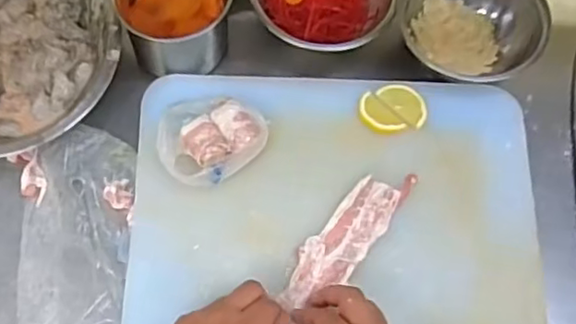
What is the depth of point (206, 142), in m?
0.59
